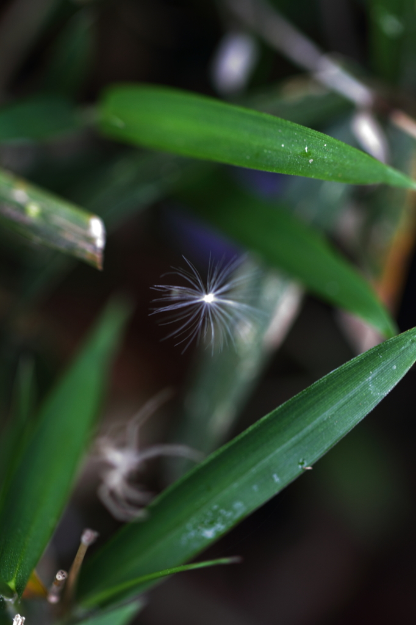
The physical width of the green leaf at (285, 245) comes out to 9 mm.
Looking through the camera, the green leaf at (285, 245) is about 117 mm away.
